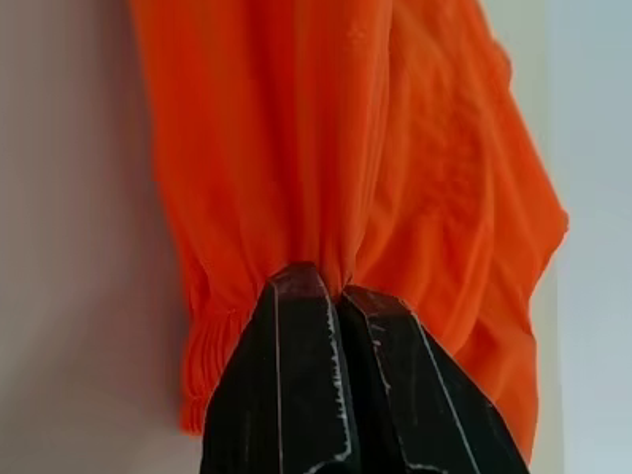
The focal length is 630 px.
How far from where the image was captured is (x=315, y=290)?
79 millimetres

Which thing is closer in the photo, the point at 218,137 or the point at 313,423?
the point at 313,423

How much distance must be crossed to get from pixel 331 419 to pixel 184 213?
2.39 inches

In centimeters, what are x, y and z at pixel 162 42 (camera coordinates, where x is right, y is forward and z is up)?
(-2.7, 11.1, 3.4)

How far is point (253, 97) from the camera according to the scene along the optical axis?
10.3cm

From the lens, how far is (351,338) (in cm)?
7.5

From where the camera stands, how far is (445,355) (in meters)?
0.071

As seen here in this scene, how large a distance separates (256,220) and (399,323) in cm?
3.6

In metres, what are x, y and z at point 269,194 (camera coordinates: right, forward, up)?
(-0.008, 0.101, 0.007)

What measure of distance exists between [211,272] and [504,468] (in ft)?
0.213

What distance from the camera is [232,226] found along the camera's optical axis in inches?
4.25

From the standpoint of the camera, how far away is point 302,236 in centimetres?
9.7

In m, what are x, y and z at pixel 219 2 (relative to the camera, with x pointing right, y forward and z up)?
(-0.016, 0.104, 0.039)

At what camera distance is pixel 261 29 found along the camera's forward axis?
103 millimetres

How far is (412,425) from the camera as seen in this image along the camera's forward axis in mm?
62

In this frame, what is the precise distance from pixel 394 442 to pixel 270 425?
0.012m

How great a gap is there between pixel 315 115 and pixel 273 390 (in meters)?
0.048

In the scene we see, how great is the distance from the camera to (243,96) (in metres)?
0.103

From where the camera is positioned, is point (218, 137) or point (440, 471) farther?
point (218, 137)
